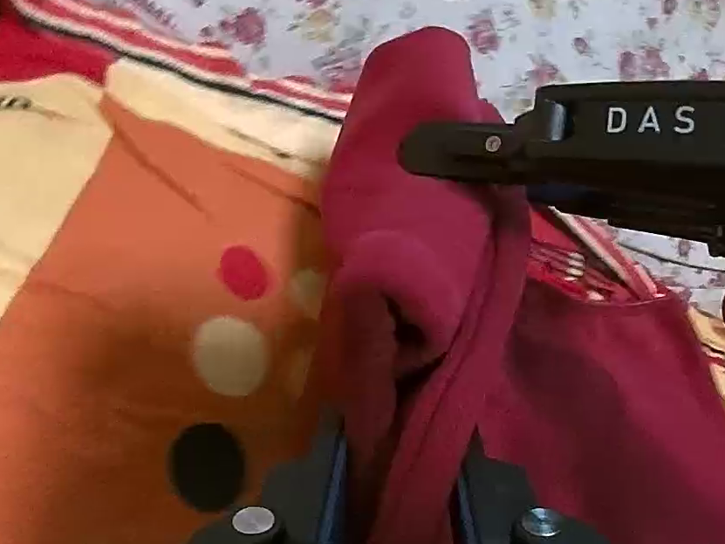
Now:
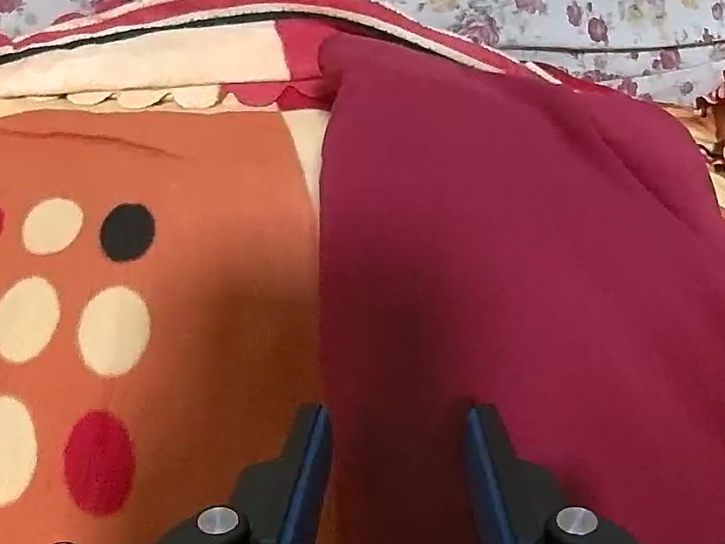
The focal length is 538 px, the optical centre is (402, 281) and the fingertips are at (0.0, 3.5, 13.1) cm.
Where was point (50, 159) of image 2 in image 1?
[301, 226]
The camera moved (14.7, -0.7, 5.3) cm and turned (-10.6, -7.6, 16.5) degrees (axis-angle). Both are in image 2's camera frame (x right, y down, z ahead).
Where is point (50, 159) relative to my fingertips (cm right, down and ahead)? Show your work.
In image 1: (301, 226)
Lens distortion: too large to triangulate
Depth by eye ~ 22.3 cm
Right of the camera ~ -17.7 cm
Down from the camera ~ -6.1 cm
From the fingertips = (right, down, depth) - fingertips = (-17.7, -6.1, 22.3) - (0.0, 3.5, 13.1) = (-17.7, -9.6, 9.2) cm
Would closing now pinch that exact spot? no
